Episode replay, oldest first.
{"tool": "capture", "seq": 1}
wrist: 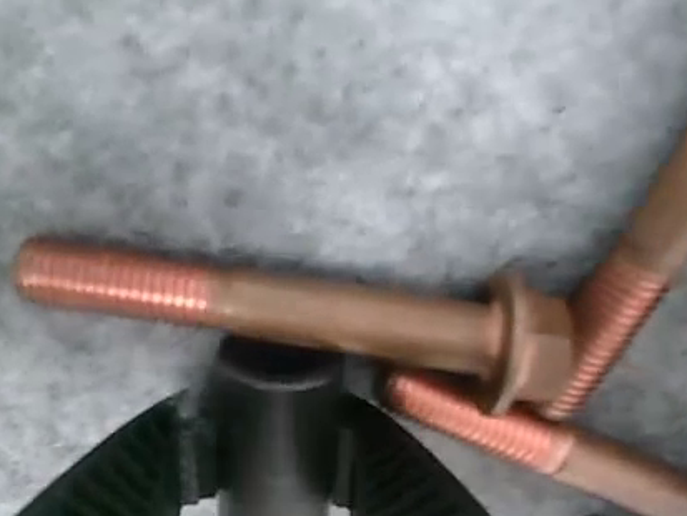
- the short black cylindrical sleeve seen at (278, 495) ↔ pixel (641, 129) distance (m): 0.071
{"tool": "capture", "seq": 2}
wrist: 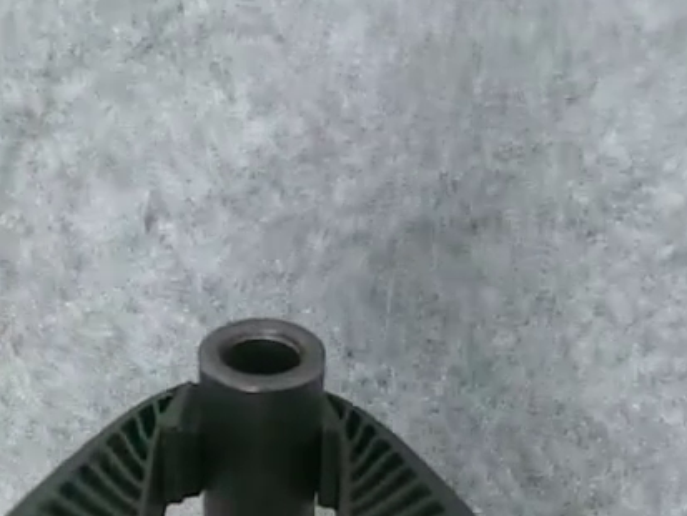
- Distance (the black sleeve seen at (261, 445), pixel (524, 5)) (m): 0.211
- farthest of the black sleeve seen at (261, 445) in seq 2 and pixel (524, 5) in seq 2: pixel (524, 5) in seq 2
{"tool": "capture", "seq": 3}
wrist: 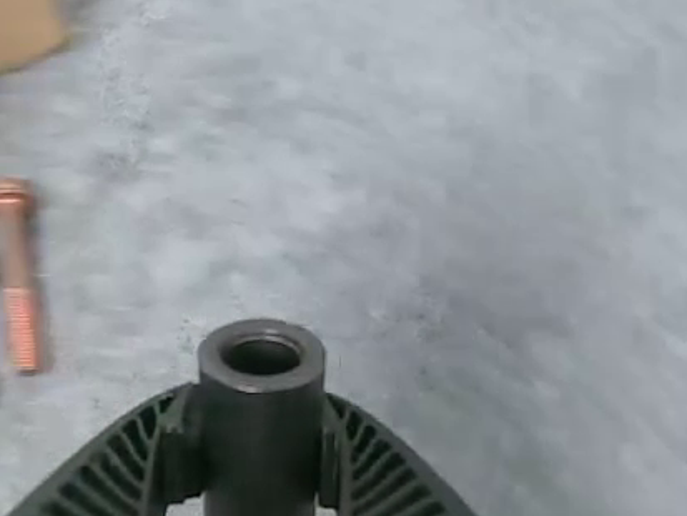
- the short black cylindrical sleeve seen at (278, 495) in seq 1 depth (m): 0.109
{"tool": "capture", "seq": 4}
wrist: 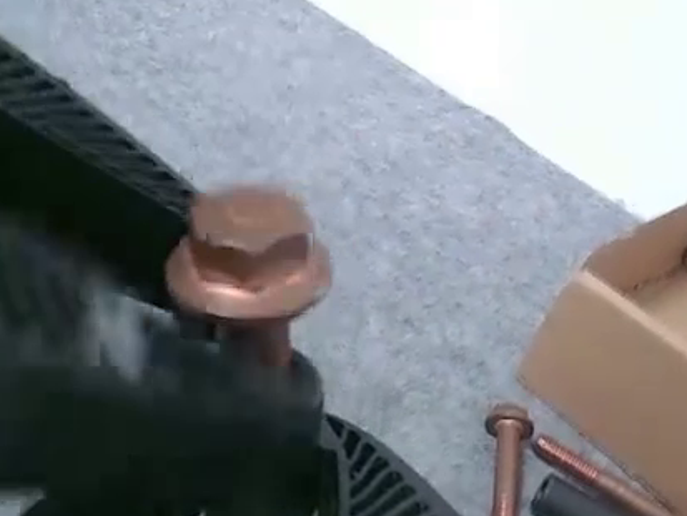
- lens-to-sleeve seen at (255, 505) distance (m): 0.112
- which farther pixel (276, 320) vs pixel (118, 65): pixel (118, 65)
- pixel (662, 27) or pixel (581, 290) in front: pixel (581, 290)
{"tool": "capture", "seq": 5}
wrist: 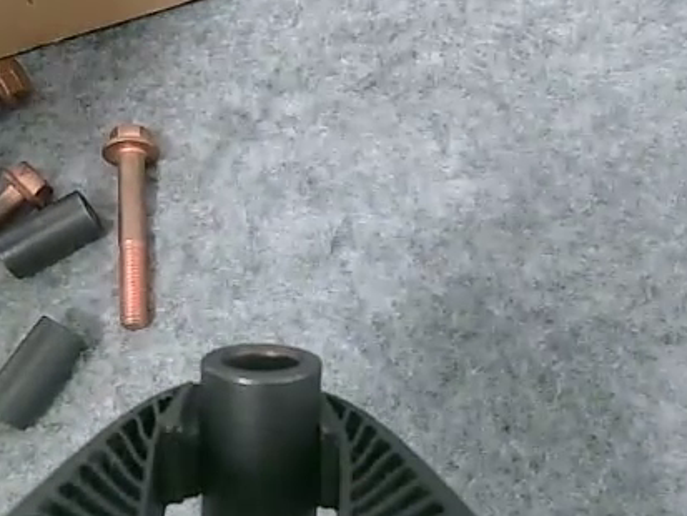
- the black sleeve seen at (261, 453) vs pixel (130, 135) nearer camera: black sleeve seen at (261, 453)
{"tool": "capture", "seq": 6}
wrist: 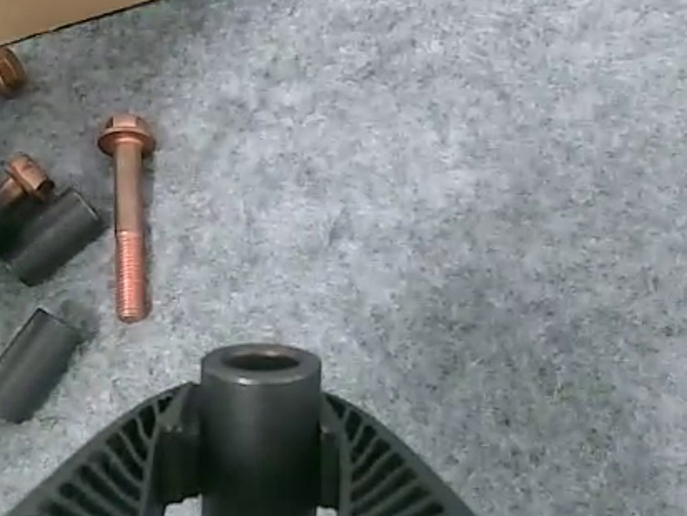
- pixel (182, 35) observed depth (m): 0.300
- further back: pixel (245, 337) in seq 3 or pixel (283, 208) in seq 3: pixel (283, 208) in seq 3
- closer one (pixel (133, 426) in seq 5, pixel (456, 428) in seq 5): pixel (133, 426) in seq 5
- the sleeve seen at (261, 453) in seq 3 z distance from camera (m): 0.114
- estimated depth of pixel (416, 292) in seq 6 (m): 0.247
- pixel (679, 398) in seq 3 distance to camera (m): 0.240
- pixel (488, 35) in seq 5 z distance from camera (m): 0.293
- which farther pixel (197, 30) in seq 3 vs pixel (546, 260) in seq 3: pixel (197, 30) in seq 3
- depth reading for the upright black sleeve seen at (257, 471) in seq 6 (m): 0.116
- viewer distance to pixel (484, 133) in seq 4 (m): 0.556
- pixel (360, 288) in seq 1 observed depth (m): 0.110
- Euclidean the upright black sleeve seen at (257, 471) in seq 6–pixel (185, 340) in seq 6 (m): 0.136
